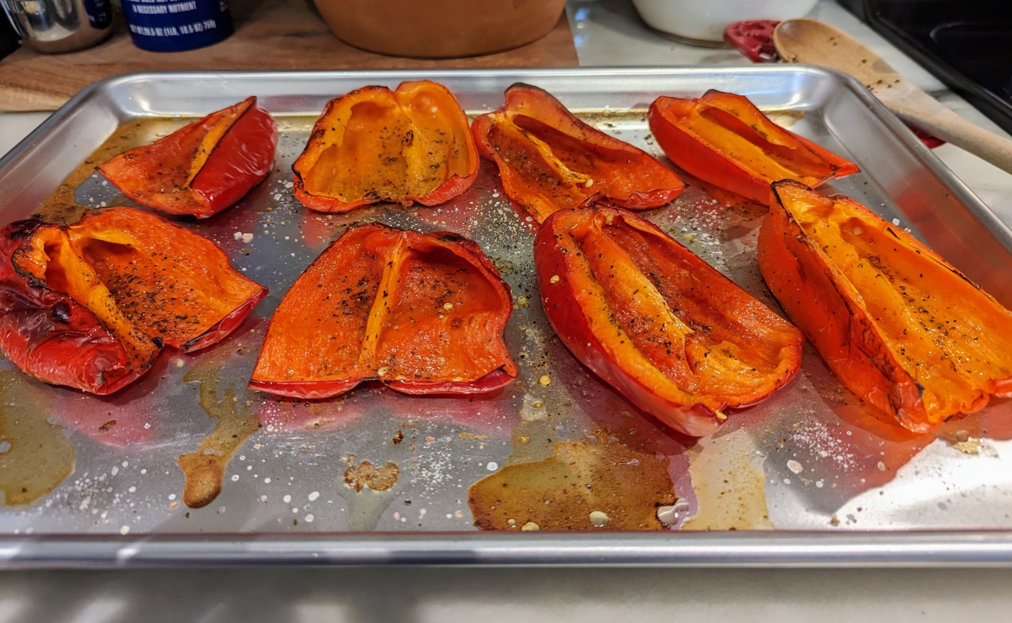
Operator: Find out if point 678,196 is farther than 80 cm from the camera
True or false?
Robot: false
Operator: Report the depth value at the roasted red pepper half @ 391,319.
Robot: I'd say 28.1 cm.
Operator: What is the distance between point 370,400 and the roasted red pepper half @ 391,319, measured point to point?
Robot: Roughly 3.4 cm.
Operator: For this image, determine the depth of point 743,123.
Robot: I'd say 36.2 cm.
